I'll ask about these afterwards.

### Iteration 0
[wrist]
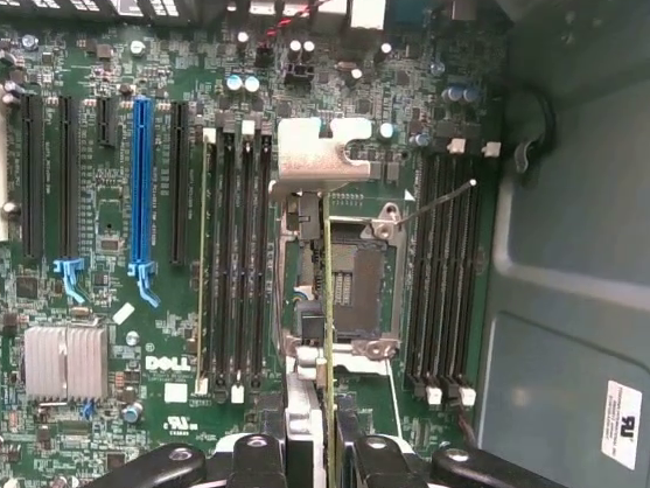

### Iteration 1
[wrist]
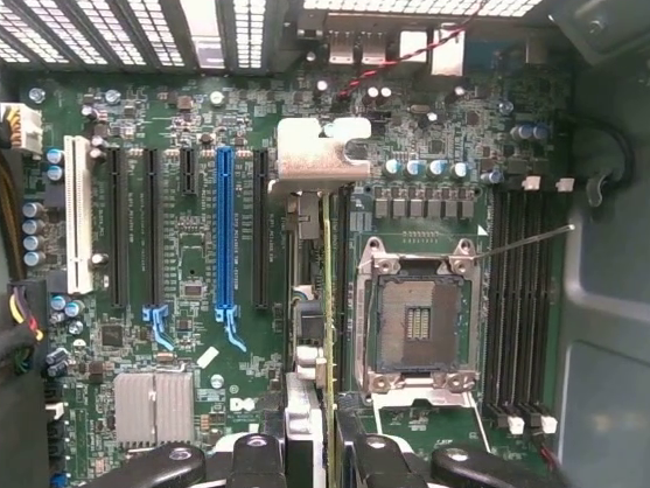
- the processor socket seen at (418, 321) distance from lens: 0.278 m
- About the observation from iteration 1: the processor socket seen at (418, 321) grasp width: 0.078 m
